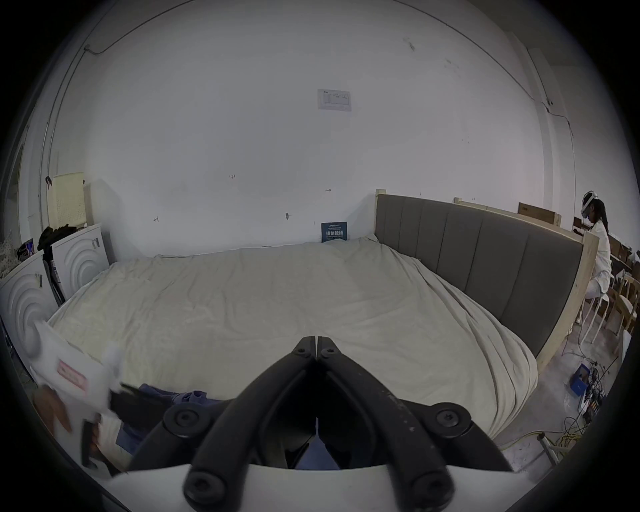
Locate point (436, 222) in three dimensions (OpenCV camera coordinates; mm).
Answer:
(441, -131, 626)

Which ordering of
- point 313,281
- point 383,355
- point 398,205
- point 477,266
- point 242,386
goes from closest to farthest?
point 242,386
point 383,355
point 477,266
point 313,281
point 398,205

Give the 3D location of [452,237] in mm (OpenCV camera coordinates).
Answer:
(454, -65, 545)

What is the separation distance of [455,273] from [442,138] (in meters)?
1.33

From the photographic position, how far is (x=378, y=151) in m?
1.14

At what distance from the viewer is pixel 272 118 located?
37.69 inches

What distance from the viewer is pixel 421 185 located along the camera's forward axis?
4.165 ft

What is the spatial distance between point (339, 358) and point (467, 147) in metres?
2.04

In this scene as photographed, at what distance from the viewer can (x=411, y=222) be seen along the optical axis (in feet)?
2.61

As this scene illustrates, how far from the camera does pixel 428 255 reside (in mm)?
685

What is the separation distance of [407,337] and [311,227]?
96.1cm

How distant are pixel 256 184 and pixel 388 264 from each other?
89.9 cm

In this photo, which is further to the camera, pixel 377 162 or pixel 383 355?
pixel 377 162

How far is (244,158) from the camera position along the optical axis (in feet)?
3.33

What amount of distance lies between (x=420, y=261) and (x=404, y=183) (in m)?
0.79

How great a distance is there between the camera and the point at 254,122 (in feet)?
3.09

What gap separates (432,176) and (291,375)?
1.65 meters

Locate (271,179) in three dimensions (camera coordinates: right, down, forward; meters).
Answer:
(-0.305, -0.482, 1.094)

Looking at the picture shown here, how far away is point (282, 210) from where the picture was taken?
117.1cm

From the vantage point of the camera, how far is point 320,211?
1218 mm

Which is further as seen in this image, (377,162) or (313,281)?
(377,162)

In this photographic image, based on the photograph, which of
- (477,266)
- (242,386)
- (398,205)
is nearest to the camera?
(242,386)

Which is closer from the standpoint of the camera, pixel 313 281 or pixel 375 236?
pixel 313 281
